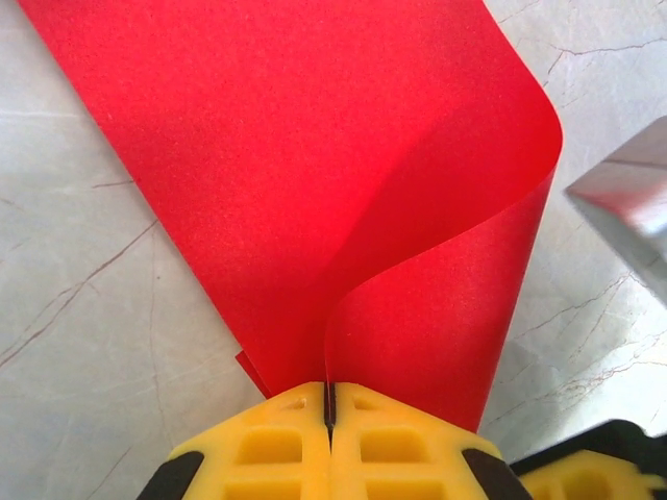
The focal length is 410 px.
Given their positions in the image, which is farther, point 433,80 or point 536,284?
point 536,284

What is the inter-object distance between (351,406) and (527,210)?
80 mm

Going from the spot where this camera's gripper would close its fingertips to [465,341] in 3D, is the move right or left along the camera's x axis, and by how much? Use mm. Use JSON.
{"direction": "right", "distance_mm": 37}

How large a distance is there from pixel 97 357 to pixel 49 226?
0.024m

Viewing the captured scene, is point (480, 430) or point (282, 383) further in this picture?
point (480, 430)

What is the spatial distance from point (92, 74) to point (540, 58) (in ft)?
0.386

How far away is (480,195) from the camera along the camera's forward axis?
0.363 ft

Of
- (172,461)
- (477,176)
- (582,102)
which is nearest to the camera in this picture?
(172,461)

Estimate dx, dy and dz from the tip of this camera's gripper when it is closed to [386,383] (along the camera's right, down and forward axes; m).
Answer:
(0.014, -0.003, 0.007)

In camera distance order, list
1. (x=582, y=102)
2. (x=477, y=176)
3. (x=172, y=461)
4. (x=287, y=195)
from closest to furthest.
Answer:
1. (x=172, y=461)
2. (x=287, y=195)
3. (x=477, y=176)
4. (x=582, y=102)

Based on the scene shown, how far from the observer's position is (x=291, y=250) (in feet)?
0.284

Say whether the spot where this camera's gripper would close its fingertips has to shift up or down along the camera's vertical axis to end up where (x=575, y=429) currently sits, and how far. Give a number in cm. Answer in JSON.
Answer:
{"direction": "down", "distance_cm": 2.9}

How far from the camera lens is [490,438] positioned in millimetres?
125

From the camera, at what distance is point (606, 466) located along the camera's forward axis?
9.1cm

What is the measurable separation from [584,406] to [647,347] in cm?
4.5

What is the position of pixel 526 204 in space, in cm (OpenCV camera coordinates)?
(5.8, -1.4, 11.9)

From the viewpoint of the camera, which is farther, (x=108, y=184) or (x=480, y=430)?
(x=480, y=430)

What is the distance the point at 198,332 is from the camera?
8.1 cm

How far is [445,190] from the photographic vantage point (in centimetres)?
10.5

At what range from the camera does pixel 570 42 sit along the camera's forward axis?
12.5cm

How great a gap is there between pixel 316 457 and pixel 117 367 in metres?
0.040

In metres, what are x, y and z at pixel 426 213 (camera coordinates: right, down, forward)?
(0.025, -0.010, 0.103)

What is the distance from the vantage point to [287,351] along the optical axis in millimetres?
88

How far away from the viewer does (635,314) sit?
0.158 metres

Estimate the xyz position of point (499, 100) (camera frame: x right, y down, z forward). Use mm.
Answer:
(47, -41, 111)

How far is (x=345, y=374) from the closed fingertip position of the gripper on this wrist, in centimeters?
0.8

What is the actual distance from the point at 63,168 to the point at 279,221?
1.54 inches
